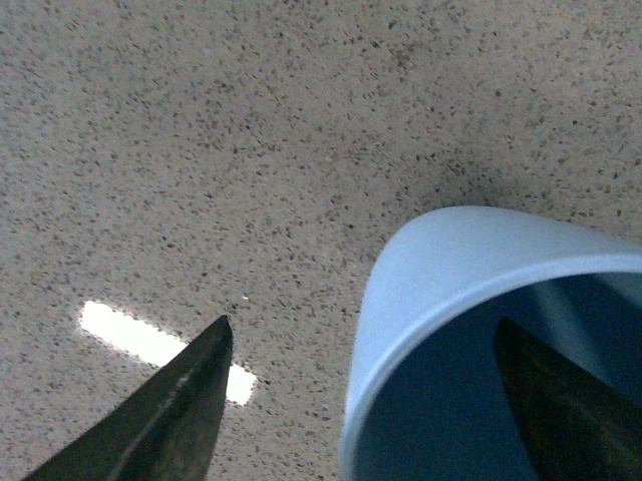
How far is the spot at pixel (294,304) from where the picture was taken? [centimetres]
18.3cm
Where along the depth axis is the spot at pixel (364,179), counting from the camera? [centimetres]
17.5cm
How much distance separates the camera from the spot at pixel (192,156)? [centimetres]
18.6cm
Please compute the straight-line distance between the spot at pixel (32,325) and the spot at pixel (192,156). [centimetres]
12.3cm
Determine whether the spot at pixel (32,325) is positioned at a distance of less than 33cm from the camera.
Yes
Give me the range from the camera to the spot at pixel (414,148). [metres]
0.171m
